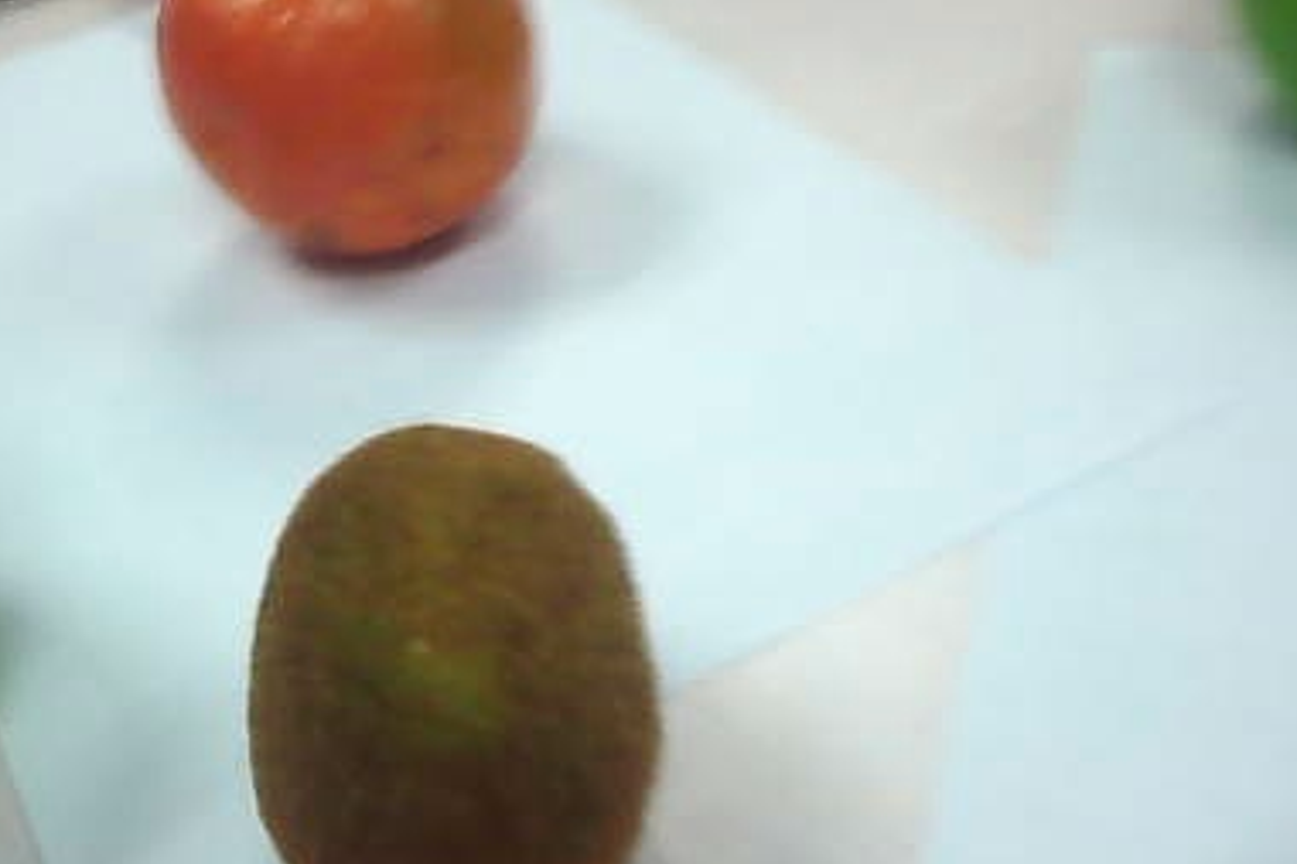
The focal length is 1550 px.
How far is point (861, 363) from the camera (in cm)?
28.7
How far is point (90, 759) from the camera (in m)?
0.243
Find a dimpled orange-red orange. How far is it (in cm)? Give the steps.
Location: (346, 32)
Opposite edges: (176, 115), (519, 0)
Span in the image = sqrt((519 - 176)^2 + (115 - 0)^2) = 362 px
Real span ≈ 7.1 cm
Distance from the camera = focal length * real span / span in the image = 1550 * 7.1 / 362 = 30.4 cm
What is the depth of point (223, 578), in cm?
26.9
